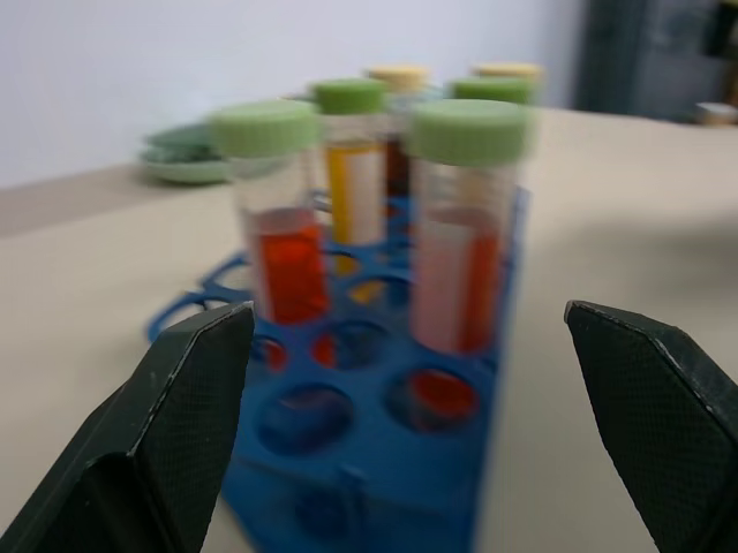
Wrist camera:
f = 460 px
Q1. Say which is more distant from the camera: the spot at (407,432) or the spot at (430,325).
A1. The spot at (430,325).

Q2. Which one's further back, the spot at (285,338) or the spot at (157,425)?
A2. The spot at (285,338).

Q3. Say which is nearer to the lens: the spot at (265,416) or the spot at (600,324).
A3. The spot at (600,324).

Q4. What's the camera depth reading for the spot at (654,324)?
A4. 78 millimetres.

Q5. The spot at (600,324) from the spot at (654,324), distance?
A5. 11 millimetres.

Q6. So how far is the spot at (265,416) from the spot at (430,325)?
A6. 60 millimetres.

